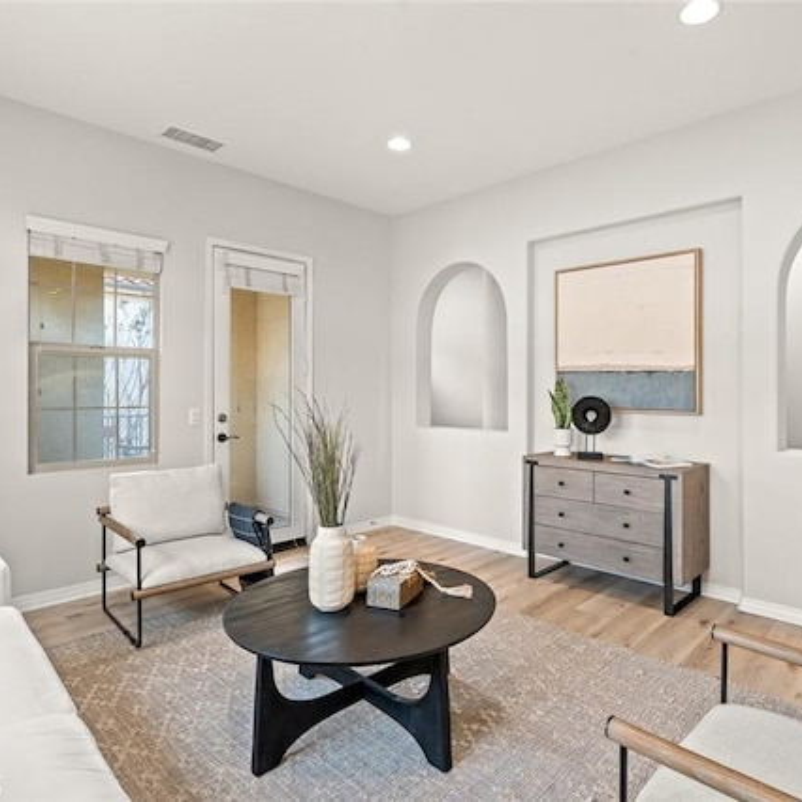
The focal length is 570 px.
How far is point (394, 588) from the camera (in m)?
2.119
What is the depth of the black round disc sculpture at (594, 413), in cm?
388.7
